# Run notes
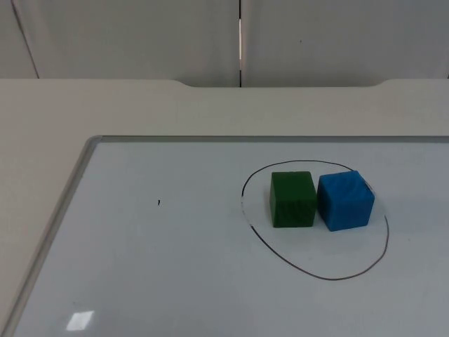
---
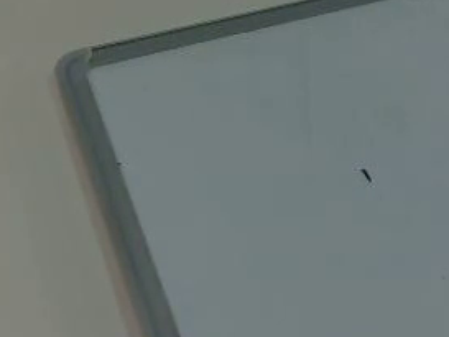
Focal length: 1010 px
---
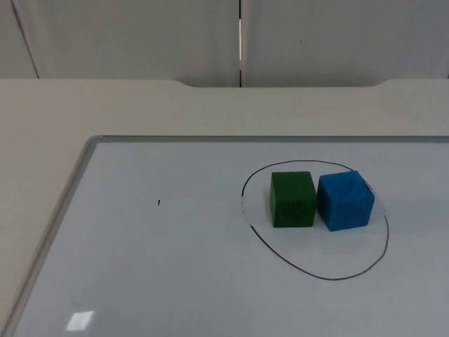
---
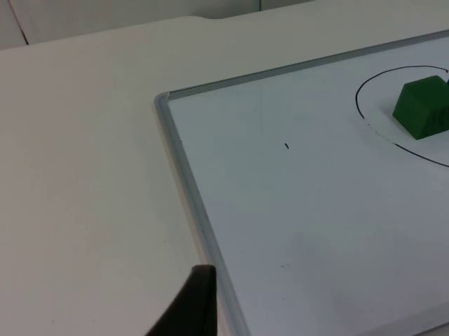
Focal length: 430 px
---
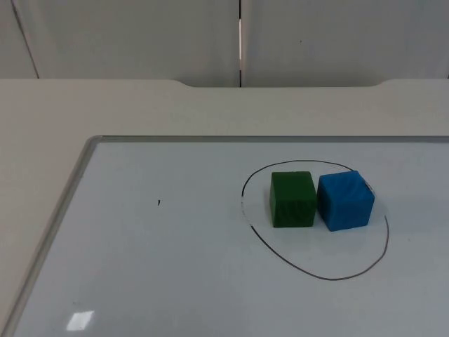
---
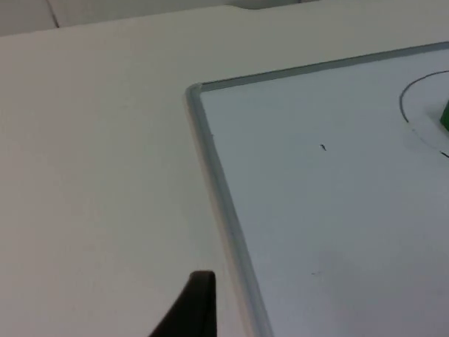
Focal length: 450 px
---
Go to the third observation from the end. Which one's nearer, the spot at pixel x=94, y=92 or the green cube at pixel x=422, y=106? The green cube at pixel x=422, y=106.
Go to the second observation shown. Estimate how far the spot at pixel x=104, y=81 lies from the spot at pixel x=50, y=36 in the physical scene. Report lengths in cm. Approx. 5.8 cm.
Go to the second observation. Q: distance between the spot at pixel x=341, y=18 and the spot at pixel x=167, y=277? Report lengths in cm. Approx. 22.1 cm.
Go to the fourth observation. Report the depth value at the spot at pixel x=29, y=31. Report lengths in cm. Approx. 67.6 cm.
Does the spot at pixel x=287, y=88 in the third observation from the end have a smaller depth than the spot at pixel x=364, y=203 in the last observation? No.
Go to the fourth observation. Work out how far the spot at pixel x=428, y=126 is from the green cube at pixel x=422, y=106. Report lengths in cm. Approx. 2.8 cm.
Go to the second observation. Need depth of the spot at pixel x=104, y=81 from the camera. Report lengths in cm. Approx. 57.9 cm.
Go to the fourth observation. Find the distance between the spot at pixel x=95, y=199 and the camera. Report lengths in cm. Approx. 47.5 cm.
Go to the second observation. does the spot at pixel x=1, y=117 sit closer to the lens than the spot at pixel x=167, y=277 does No.
